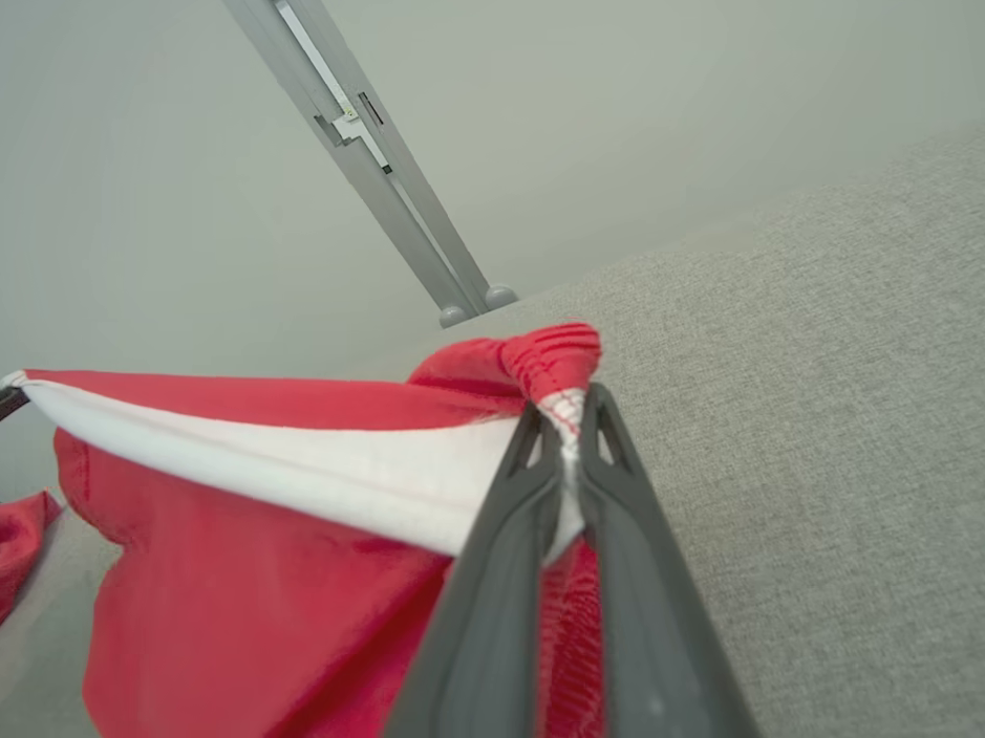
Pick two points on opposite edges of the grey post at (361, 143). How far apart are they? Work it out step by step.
Physical span: about 8.1 cm
Edges: (334, 162), (394, 122)
Span in pixels = sqrt((394 - 334)^2 + (162 - 122)^2) = 72 px
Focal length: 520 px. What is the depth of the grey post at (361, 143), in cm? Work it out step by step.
Depth = focal length * physical span / span in pixels = 520 * 8.1 / 72 = 58.5 cm
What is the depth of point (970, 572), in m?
0.132
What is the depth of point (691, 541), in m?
0.168
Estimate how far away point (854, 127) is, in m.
0.552
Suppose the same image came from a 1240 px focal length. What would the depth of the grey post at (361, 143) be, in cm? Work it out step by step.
Depth = focal length * physical span / span in pixels = 1240 * 8.1 / 72 = 139.5 cm
